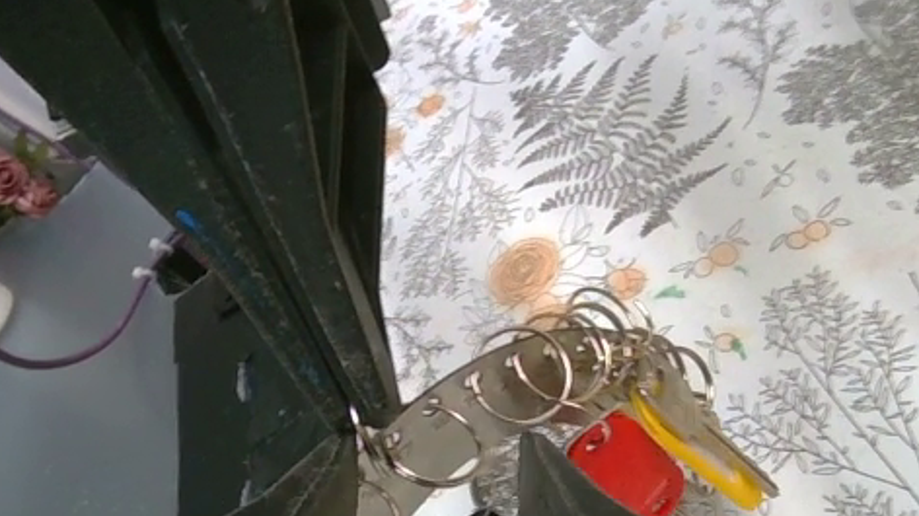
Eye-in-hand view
the red key near (618,454) side relative to gripper (left/right) = Right.
remaining stroke from the fingertips to the red key near (618,454) = 2 cm.
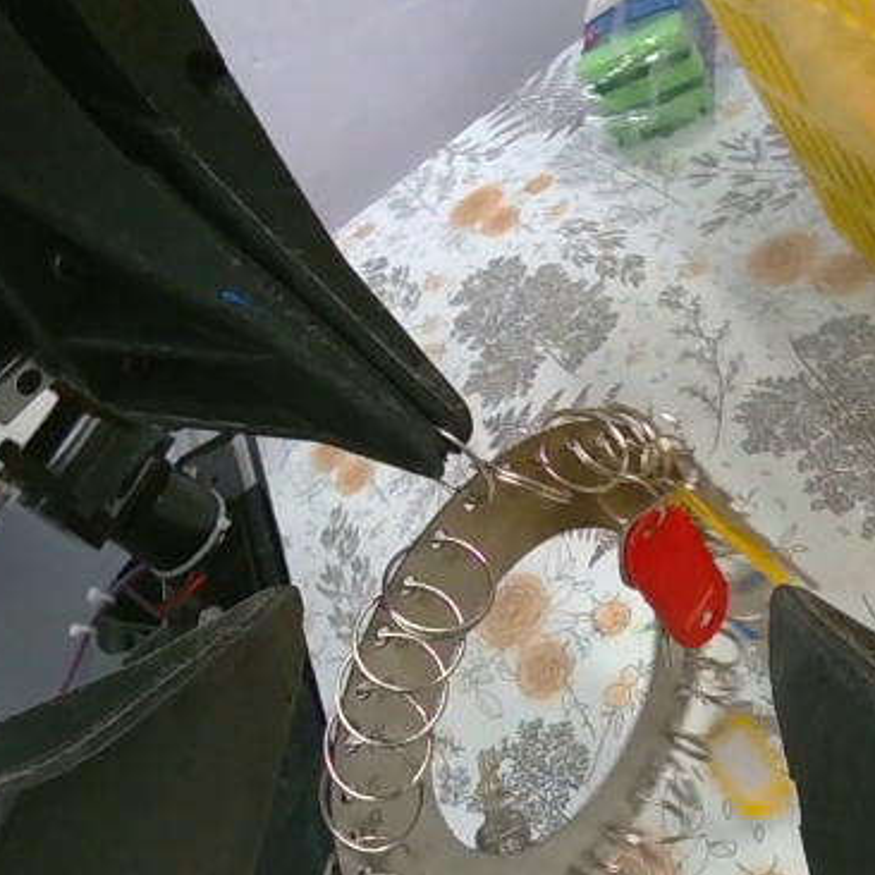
the red key near (665,558) side relative to gripper (left/right) = Right.
remaining stroke from the fingertips to the red key near (665,558) = 4 cm.
